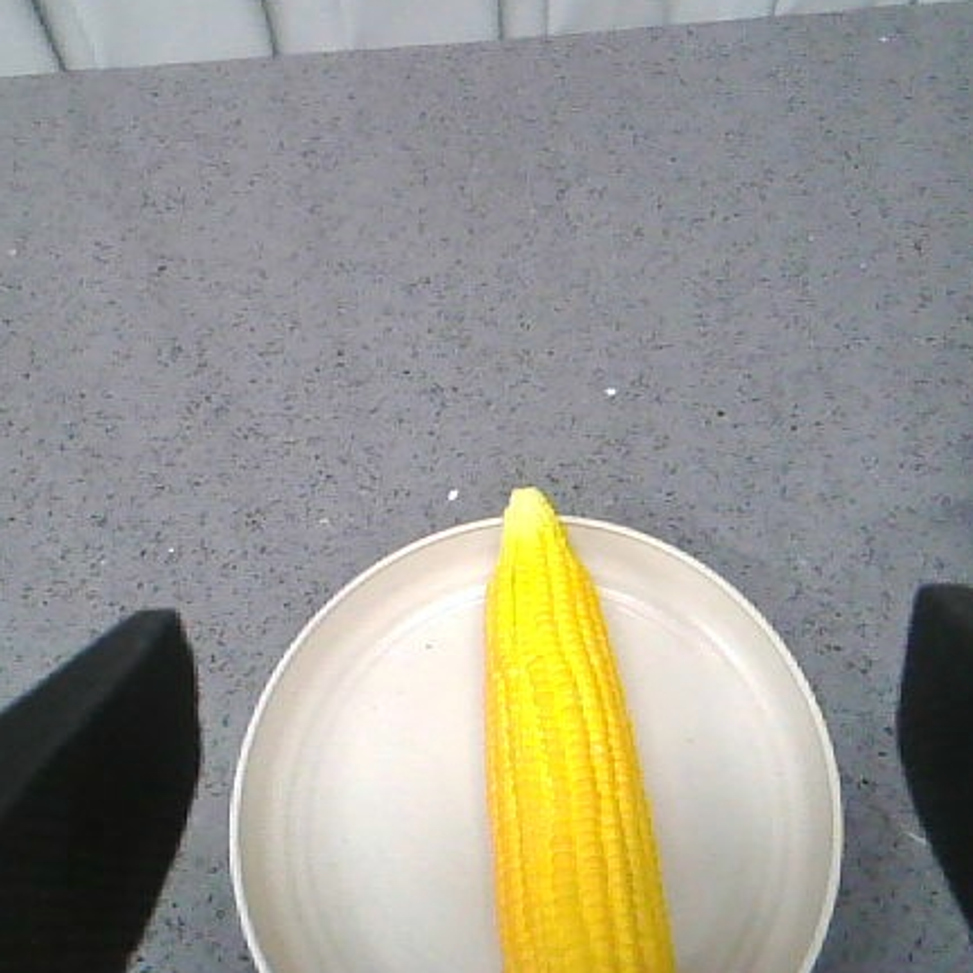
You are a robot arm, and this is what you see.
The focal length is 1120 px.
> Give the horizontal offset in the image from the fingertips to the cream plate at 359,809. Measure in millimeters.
59 millimeters to the left.
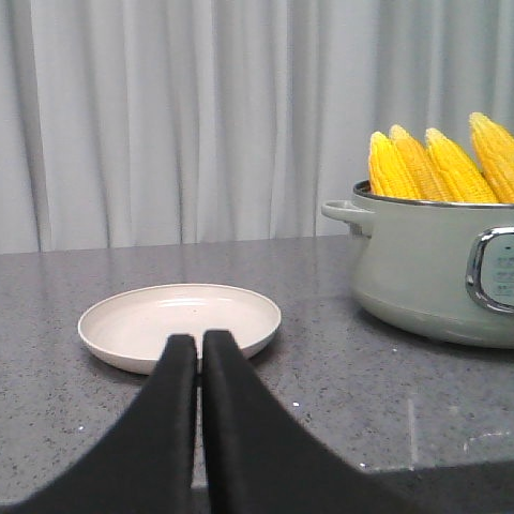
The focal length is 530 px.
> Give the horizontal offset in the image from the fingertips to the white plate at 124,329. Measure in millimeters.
65 millimeters to the left.
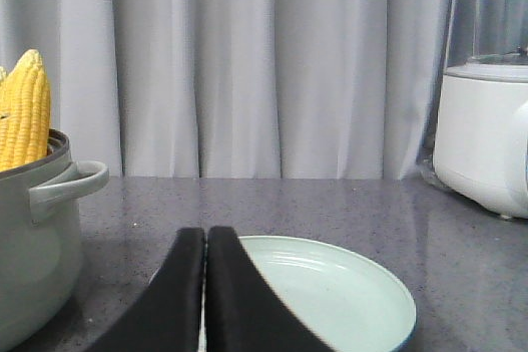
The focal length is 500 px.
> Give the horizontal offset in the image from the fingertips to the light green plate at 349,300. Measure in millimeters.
112 millimeters to the right.
